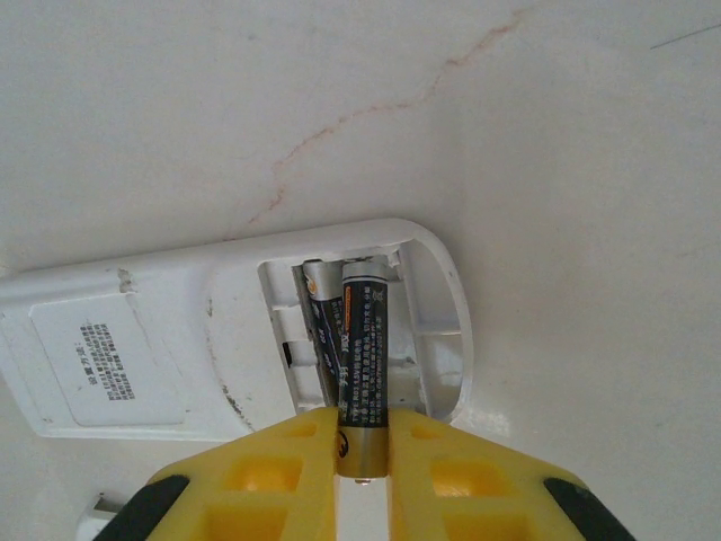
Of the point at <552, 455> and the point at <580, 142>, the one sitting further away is the point at <552, 455>.
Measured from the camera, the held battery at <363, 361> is 3.5 inches away.
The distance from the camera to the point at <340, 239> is 4.0 inches.
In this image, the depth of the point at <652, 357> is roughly 4.0 inches.
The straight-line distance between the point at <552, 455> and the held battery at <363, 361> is 2.5 inches.
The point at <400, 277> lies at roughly 4.0 inches from the camera.
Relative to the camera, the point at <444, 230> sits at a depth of 4.1 inches.
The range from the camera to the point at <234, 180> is 4.5 inches.
